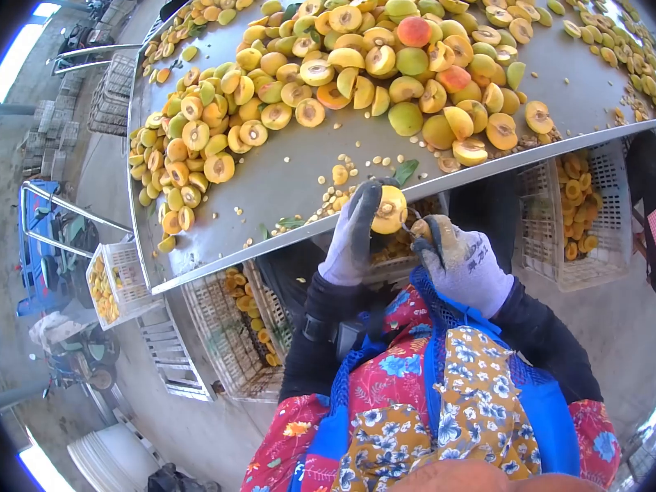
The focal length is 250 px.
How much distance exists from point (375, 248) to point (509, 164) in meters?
0.583

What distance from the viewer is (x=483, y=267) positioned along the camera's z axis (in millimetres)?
248

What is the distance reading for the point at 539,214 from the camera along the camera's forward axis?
0.543 meters

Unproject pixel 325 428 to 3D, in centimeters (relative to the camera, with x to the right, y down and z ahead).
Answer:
(-0.5, 20.3, 22.5)

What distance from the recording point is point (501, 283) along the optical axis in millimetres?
254

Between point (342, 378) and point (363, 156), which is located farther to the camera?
point (363, 156)

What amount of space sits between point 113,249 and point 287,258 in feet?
3.118

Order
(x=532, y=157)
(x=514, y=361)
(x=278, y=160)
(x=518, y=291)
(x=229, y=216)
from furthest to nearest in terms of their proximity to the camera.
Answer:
(x=229, y=216) → (x=278, y=160) → (x=532, y=157) → (x=518, y=291) → (x=514, y=361)

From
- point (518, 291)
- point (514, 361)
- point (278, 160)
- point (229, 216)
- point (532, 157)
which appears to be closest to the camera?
point (514, 361)

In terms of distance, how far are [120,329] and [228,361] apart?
6.633 ft

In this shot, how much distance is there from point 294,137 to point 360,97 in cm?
16.2

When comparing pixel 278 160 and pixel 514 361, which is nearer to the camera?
pixel 514 361

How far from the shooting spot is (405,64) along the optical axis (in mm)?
335

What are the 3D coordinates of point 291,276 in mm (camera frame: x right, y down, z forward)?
(-80, 66, 539)

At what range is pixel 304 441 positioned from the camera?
0.226 metres

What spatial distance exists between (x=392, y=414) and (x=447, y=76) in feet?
1.581

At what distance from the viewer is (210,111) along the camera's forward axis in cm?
43.4

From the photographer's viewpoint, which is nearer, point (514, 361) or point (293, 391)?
point (514, 361)

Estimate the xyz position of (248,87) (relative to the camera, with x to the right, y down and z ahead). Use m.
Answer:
(-0.164, -0.316, 0.413)

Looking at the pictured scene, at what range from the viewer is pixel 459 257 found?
9.68 inches

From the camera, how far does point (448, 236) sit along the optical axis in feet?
0.835

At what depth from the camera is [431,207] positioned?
2.330 feet

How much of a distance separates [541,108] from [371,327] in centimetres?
54.0
